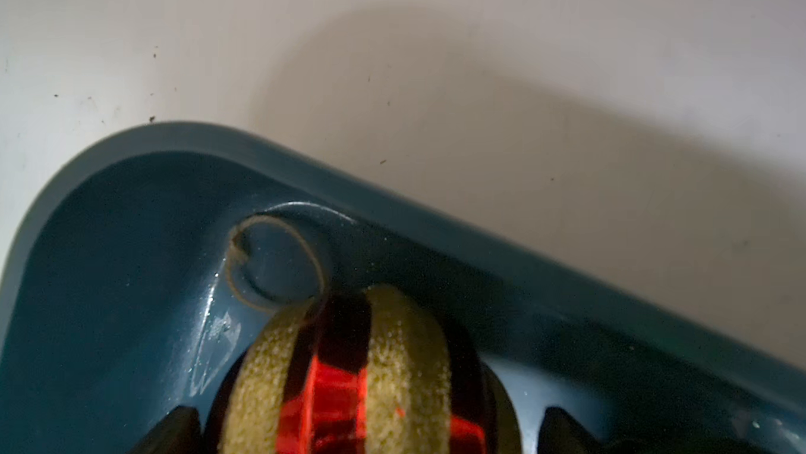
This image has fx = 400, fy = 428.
Q1. Give me the fingertip distance to the red-and-gold striped ornament. Roughly is fine.
A1. Roughly 1 inch.

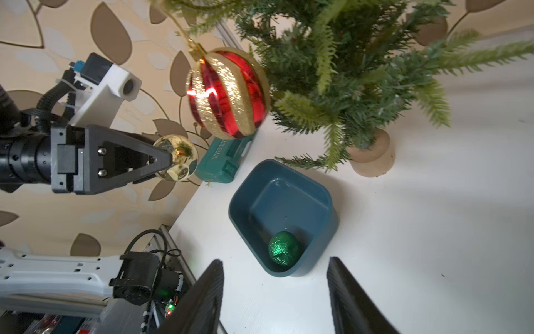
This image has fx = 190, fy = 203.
Q2. Give me the fingertip distance to the red-and-gold striped ornament. Roughly is fine.
A2. Roughly 5 inches.

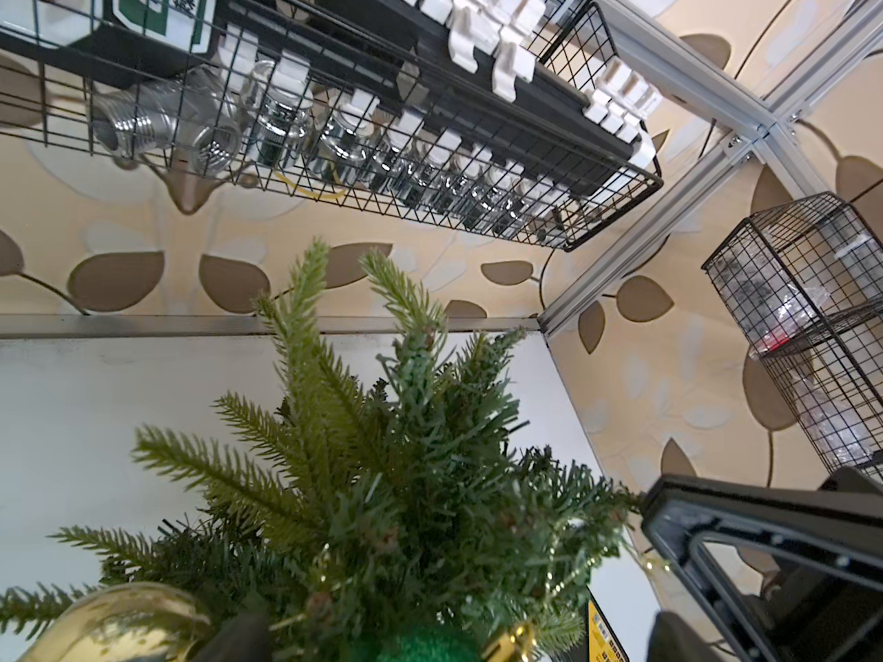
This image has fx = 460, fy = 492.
Q3. Give me the fingertip distance to the gold bauble at column 115, row 647. Roughly is fine.
A3. Roughly 3 inches.

